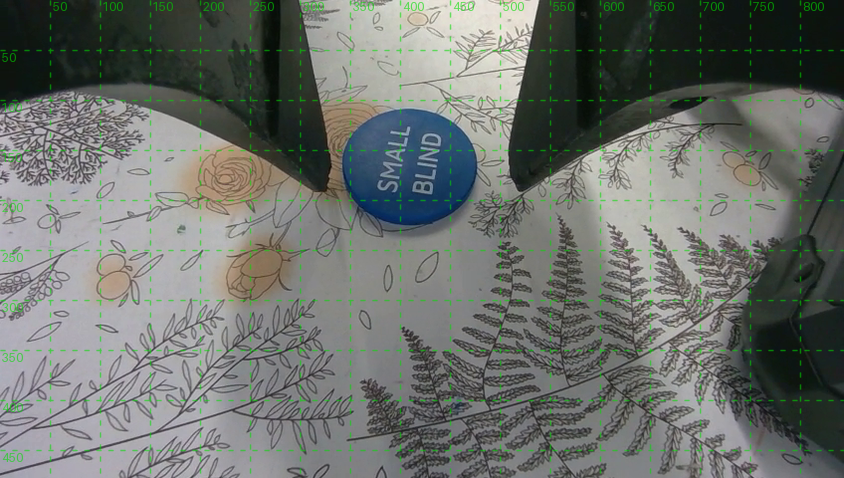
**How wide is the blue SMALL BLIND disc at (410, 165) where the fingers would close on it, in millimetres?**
48 mm

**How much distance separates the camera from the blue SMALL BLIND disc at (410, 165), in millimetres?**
155 mm

